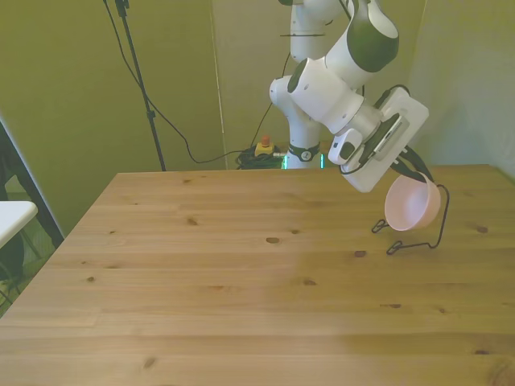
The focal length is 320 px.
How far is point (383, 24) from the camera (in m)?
0.532
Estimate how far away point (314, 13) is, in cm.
72.0
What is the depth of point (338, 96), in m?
0.562
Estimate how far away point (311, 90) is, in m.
0.561
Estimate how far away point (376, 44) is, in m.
0.531
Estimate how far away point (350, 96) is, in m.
0.573
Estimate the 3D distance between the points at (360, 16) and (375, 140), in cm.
21.6
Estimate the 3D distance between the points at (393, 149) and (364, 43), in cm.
20.1
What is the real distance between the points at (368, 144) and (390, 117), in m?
0.065
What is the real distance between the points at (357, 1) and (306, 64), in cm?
14.9
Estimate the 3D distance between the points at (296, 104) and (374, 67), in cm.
14.9
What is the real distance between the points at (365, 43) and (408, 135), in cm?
19.0
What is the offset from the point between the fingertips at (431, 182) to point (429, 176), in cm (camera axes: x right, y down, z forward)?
-1.2, -1.1, -1.4
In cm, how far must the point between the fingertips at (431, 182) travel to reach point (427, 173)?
2.8
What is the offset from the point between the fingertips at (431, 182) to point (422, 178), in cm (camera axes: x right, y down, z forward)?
-2.6, -0.6, -1.3
